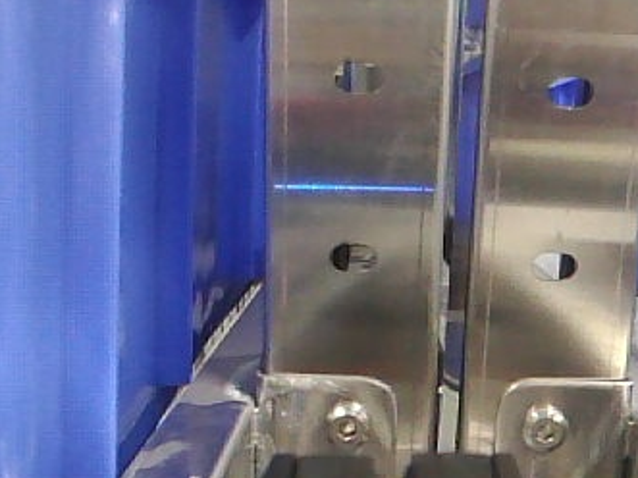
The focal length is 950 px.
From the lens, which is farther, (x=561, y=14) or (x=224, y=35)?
(x=224, y=35)

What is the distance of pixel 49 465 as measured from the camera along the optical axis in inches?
8.86

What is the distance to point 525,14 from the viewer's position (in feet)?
0.791

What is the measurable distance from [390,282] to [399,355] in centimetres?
2.2

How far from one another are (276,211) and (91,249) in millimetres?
48

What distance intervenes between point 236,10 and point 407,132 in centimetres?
21.3

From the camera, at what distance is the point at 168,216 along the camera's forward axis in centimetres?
32.7

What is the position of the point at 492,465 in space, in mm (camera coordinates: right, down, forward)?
(19, 25, 104)

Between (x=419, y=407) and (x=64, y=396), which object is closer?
(x=64, y=396)

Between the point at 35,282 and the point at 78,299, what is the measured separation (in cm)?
1.8

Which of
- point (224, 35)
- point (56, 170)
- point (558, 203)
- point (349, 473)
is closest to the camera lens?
point (349, 473)

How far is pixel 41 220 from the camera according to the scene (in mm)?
213

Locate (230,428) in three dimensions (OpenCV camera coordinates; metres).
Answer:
(-0.025, 0.053, 0.270)

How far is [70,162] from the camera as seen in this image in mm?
223

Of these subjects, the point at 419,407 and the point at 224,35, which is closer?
the point at 419,407

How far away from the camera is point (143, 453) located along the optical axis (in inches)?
9.76

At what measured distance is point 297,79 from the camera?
0.771 ft

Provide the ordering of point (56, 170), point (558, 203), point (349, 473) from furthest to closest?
point (558, 203), point (56, 170), point (349, 473)

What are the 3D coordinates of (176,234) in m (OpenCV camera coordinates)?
(-0.049, -0.002, 0.334)

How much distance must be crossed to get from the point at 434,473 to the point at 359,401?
16.9 centimetres

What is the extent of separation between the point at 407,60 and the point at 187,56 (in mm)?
112

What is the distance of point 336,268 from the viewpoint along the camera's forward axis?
260 millimetres

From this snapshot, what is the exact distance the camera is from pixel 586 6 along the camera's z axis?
0.240 m
